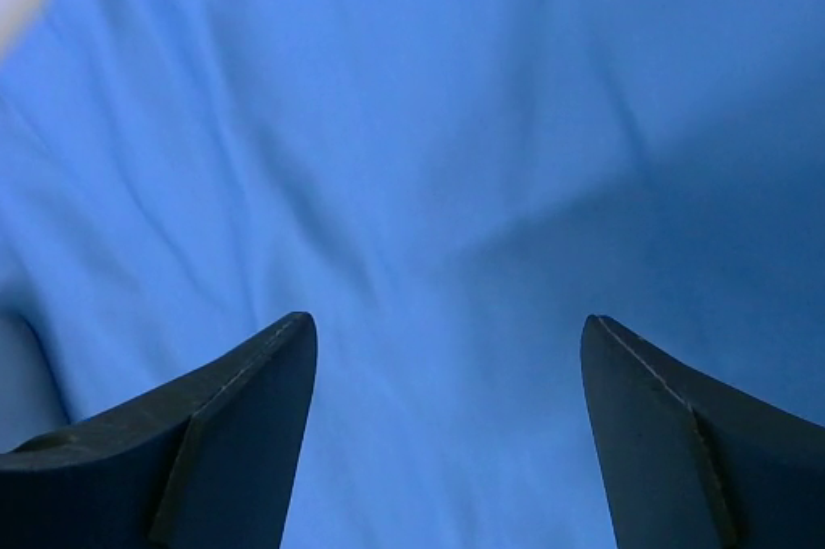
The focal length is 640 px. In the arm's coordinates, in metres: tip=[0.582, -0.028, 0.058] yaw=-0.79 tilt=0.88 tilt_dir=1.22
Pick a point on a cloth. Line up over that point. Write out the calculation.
Cloth: pixel (454, 107)
Spot straight below the gripper: (507, 288)
Gap right in the picture ≈ -0.017 m
Gap up in the picture ≈ 0.054 m
Picture right, in the arm's axes = (cos(yaw), sin(yaw)) = (cos(-0.79), sin(-0.79)) = (0.704, -0.710)
Picture up, in the arm's axes = (-sin(yaw), cos(yaw)) = (0.710, 0.704)
Move = gap right × picture right + gap up × picture up = -0.017 × (0.704, -0.710) + 0.054 × (0.710, 0.704) = (0.026, 0.050) m
Target = tip + move = (0.582, -0.028) + (0.026, 0.050) = (0.608, 0.022) m
Length of the move = √(0.026² + 0.050²) = 0.056 m
Already lined up (within 0.02 m)? 0.056 ≥ 0.02, so no
